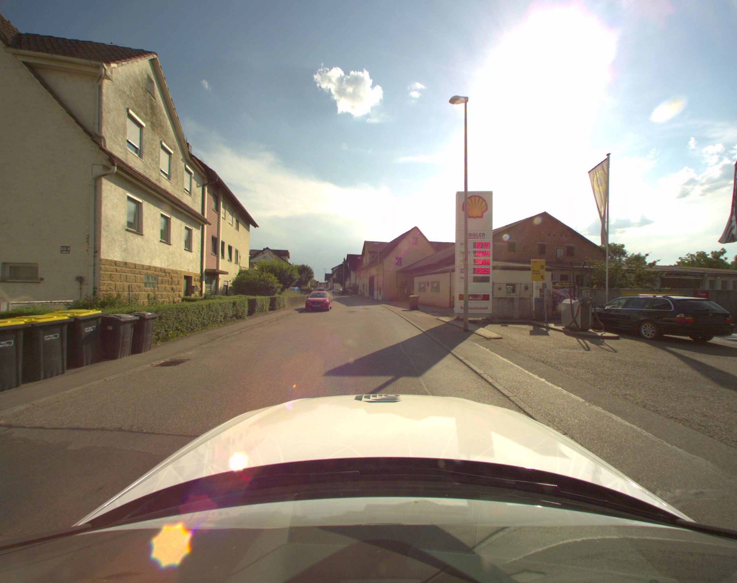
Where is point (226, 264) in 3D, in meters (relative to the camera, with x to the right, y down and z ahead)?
(-10.56, -1.80, 19.76)

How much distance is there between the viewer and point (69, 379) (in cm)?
486

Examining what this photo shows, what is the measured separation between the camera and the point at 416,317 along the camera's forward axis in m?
14.6

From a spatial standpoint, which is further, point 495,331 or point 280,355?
point 495,331

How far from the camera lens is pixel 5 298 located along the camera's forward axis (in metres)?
7.48

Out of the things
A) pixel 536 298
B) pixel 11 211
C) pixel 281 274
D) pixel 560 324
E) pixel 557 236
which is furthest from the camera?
pixel 557 236

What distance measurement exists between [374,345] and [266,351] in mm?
2799

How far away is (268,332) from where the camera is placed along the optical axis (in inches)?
411

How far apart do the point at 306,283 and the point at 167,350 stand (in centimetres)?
4675

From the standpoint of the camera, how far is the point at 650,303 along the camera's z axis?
8937mm

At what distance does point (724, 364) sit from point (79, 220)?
630 inches

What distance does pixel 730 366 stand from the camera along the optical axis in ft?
17.7

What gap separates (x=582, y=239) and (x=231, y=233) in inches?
1461

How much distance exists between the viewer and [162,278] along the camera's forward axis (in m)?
11.2

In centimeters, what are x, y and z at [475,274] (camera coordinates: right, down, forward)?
(486, -73, 1322)

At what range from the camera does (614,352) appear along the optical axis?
21.2 ft

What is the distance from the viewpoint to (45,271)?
7676 millimetres

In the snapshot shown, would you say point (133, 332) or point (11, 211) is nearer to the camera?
point (133, 332)

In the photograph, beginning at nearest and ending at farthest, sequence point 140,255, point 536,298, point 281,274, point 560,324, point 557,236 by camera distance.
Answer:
point 140,255, point 560,324, point 536,298, point 281,274, point 557,236

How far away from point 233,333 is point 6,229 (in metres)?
6.35

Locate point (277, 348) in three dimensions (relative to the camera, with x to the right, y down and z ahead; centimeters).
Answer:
(-256, 154, 732)

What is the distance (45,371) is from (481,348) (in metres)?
8.61

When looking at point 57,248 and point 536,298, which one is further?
point 536,298
